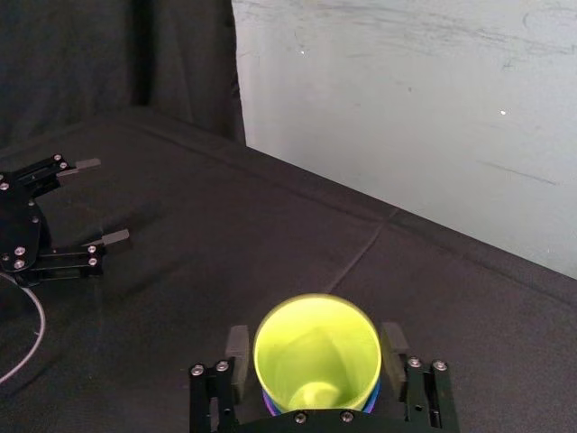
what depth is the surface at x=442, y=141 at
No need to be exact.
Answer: 637 mm.
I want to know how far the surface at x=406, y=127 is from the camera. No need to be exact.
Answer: 671 mm.
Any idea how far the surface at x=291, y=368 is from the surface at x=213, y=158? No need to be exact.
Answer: 402 mm.
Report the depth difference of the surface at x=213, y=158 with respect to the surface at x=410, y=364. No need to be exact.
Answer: 397 mm.
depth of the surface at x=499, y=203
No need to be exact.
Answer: 624 mm.
